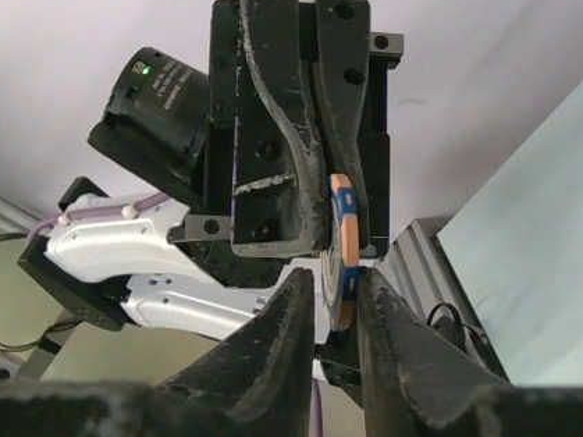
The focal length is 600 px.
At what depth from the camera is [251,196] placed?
222mm

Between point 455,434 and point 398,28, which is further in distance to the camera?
point 398,28

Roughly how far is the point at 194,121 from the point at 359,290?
19.7 centimetres

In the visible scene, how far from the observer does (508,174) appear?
689 mm

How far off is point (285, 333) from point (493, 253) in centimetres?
57.7

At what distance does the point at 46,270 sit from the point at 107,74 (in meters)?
0.303

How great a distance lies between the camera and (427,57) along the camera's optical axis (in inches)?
28.06

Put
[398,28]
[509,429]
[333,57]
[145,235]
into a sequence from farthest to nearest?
1. [398,28]
2. [145,235]
3. [333,57]
4. [509,429]

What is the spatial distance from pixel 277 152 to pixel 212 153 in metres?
0.035

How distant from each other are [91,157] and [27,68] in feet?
0.415

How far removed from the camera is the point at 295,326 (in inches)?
4.01

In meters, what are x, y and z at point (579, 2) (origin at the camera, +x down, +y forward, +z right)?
(-0.258, 0.682, 0.343)

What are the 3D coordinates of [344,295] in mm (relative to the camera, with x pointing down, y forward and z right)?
(18, 141, 13)

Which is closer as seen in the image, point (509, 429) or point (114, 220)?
point (509, 429)

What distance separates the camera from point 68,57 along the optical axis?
0.716 m

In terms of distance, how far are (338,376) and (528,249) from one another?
0.243 m

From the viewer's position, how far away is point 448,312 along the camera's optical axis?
628mm

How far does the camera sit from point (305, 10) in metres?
0.232

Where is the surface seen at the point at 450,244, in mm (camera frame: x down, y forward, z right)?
(31, 714, 193)

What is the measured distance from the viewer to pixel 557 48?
0.707m

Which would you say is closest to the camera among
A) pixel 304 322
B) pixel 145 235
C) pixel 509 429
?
pixel 509 429

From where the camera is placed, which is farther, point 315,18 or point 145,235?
point 145,235

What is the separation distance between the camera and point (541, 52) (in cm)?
71.0
